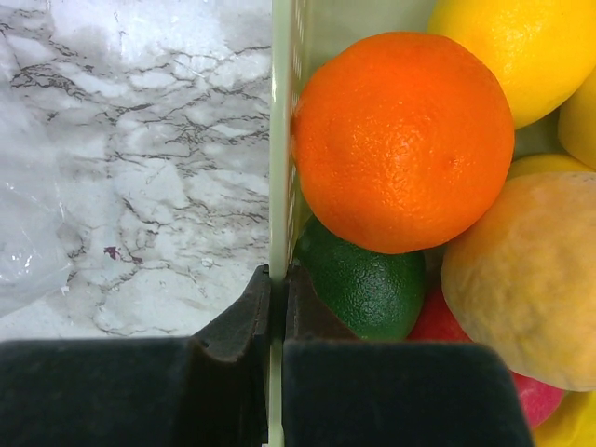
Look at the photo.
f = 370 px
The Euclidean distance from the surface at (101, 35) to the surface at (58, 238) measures 12.6 cm.
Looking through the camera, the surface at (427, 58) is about 10.6 cm away.
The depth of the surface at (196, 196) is 21.8 cm.
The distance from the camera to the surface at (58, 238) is 23.1 cm.
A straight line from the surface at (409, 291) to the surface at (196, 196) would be 13.3 cm long.
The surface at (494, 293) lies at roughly 12.5 cm from the camera.
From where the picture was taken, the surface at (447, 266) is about 15.2 cm away.
